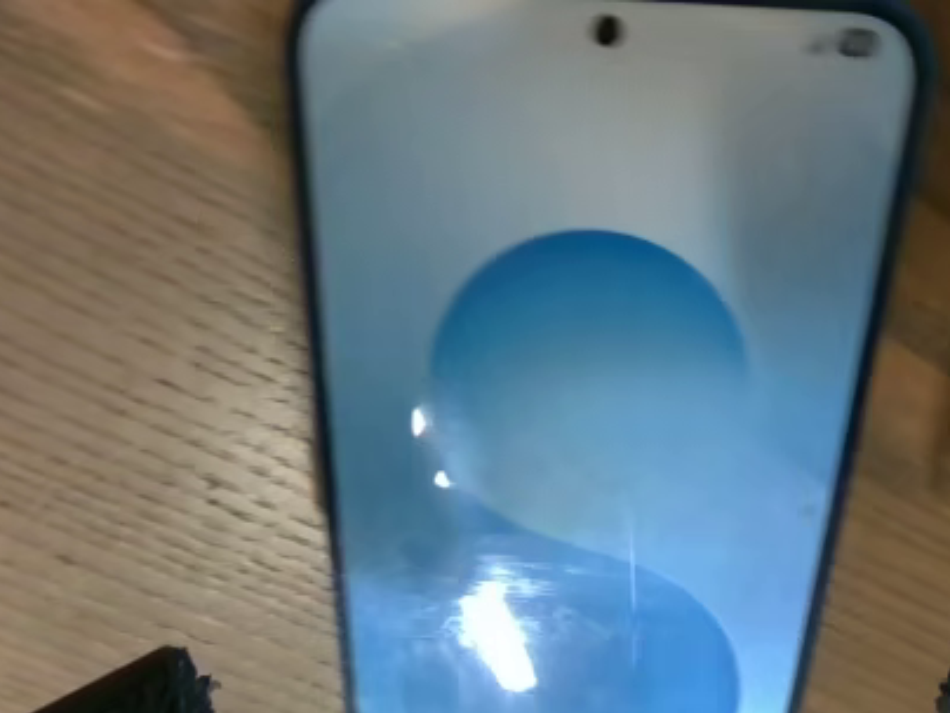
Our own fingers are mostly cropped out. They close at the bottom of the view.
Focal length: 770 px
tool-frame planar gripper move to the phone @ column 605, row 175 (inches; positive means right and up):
0.2, 2.3
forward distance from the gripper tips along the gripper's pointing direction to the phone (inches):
1.0
